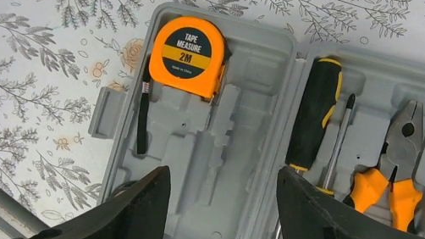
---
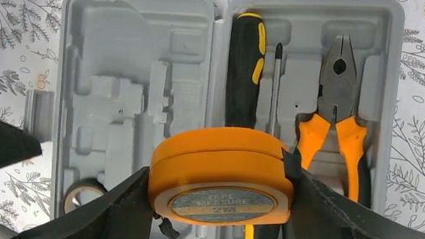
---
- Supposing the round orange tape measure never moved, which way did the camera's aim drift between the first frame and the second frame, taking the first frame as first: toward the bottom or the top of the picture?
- The top.
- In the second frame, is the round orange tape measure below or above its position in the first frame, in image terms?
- Below.
